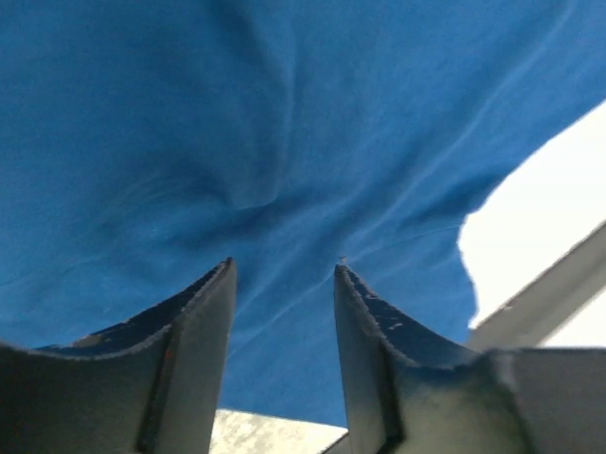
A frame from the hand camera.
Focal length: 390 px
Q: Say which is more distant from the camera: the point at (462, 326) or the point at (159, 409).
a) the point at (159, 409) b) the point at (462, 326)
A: b
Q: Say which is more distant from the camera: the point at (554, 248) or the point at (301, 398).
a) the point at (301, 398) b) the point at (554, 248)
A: b
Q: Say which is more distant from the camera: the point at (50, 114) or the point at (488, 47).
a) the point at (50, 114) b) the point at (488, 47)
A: b
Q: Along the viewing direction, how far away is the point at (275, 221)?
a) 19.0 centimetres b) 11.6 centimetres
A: a
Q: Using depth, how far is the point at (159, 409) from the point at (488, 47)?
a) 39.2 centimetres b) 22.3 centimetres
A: b
